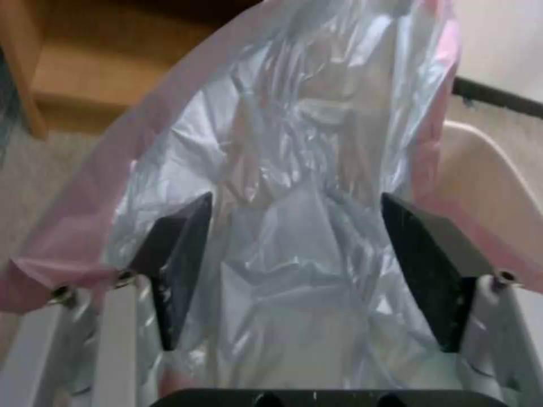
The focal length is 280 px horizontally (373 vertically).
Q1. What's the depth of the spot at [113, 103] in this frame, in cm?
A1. 40.4 cm

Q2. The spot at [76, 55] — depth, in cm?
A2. 41.4 cm

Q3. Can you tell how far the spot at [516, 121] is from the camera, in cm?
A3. 113.9 cm

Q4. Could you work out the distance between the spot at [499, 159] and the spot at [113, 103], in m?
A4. 0.477 m

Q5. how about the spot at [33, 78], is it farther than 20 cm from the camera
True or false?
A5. true

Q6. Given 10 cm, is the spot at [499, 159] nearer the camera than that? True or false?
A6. false

